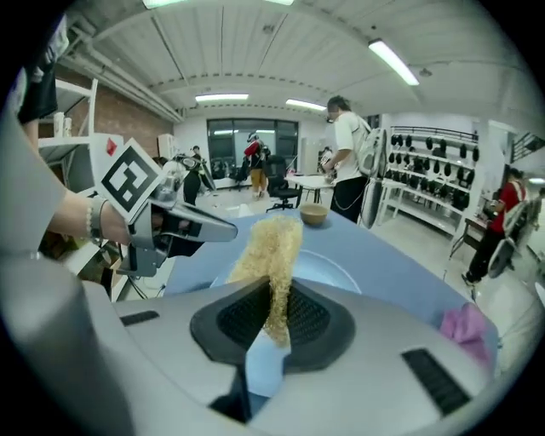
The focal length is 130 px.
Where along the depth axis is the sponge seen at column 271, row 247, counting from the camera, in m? Close to 0.120 meters.
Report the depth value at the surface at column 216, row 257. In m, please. Its depth is about 0.295 meters.
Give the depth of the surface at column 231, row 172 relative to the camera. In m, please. That's 4.172 meters.
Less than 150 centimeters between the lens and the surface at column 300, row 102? No
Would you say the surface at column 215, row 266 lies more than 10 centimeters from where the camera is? Yes
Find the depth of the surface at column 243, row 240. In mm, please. 366 millimeters or so.
